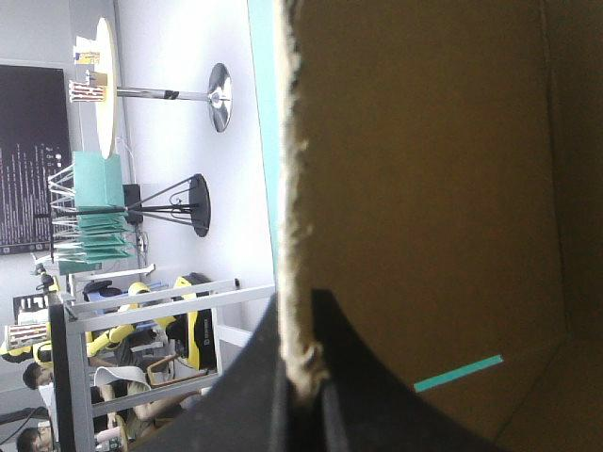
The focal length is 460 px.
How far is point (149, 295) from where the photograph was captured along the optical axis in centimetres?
275.0

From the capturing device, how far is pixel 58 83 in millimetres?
4512

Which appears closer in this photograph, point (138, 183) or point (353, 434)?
point (353, 434)

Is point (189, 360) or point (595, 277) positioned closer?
point (595, 277)

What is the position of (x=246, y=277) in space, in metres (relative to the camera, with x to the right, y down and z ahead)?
(-0.306, 0.447, 2.781)

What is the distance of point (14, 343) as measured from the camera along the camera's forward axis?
3502 millimetres

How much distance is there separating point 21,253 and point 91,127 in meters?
1.344

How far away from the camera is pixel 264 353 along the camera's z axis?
0.283 ft

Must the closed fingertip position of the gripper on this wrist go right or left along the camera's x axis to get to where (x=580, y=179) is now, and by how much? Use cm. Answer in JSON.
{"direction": "right", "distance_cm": 14.9}

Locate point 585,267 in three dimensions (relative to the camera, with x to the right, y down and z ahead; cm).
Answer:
(15.2, 3.5, 24.9)

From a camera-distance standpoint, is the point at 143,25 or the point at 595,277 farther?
the point at 143,25

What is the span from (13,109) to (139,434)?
10.093 feet

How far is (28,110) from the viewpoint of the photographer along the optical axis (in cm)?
435.9

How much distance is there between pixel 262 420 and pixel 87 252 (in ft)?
13.169

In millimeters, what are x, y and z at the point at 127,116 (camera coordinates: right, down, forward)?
(-1880, -959, 5182)

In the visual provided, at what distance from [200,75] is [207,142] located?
0.479m

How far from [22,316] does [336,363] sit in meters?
4.743

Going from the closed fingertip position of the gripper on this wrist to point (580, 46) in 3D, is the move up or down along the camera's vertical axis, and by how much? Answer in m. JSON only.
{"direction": "up", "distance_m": 0.114}

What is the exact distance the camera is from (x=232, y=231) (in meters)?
2.934

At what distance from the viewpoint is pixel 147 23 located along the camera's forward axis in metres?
4.418

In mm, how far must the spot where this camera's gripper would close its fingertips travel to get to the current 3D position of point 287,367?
39

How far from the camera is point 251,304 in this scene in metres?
2.688

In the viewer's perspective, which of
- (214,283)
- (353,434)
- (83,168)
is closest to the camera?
(353,434)

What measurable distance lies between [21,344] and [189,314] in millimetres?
1409

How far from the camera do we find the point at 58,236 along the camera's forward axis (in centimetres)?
382.1

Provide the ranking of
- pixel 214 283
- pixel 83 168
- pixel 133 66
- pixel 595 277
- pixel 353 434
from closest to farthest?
pixel 353 434
pixel 595 277
pixel 214 283
pixel 83 168
pixel 133 66

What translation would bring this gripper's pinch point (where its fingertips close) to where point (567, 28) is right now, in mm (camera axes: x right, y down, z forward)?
(143, -125, 132)
